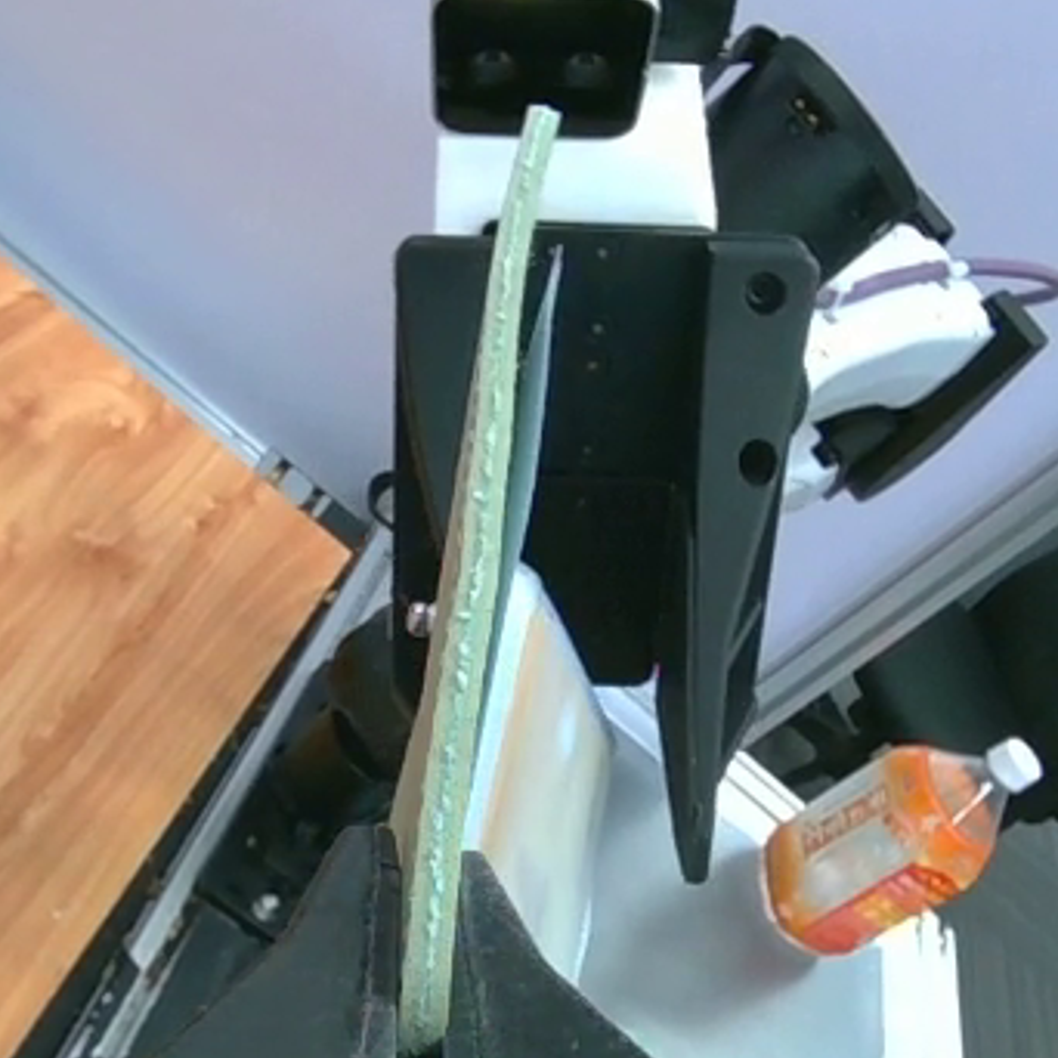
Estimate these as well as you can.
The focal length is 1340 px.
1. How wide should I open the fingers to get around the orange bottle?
100 millimeters
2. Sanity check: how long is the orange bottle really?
205 millimeters
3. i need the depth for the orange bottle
884 millimeters
